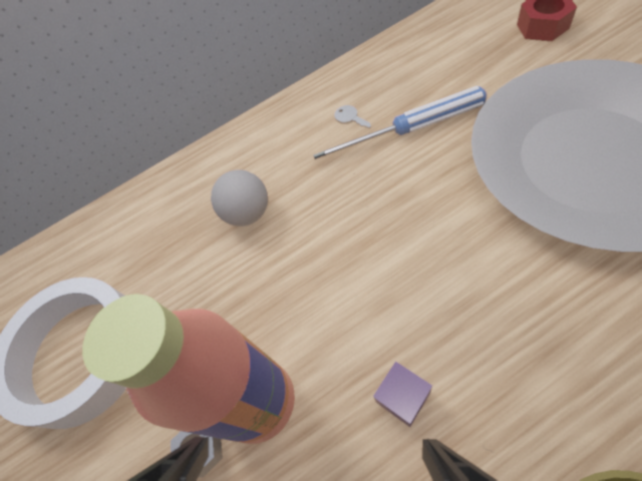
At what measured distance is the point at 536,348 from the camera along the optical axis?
0.243 metres

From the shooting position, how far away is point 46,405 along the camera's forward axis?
0.846ft

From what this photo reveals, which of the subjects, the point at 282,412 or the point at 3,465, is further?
the point at 3,465

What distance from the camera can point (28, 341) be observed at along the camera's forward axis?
0.299 metres

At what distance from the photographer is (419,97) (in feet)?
1.178

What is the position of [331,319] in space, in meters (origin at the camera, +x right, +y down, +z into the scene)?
(0.007, 0.053, 0.276)

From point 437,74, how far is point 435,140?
0.255ft

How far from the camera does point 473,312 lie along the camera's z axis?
260 mm

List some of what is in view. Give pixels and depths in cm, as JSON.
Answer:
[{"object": "ball", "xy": [239, 197], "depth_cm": 29.3}, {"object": "plate", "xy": [568, 150], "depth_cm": 30.0}, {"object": "block", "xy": [402, 394], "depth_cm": 22.3}, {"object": "screwdriver", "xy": [423, 116], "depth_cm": 32.8}, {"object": "bottle", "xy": [189, 370], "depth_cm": 15.3}, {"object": "nut", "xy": [545, 23], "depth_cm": 35.1}]

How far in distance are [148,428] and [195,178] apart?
200 millimetres

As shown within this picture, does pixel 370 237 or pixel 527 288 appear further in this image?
pixel 370 237

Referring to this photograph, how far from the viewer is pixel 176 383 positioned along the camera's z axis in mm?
151

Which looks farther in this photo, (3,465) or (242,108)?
(242,108)

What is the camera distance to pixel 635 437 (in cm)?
21.3

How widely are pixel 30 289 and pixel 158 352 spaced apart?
272mm

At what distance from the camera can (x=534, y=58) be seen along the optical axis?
1.169 feet

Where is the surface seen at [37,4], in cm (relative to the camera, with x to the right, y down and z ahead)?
(-29.7, -24.8, 43.3)

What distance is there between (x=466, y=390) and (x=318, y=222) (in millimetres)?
153
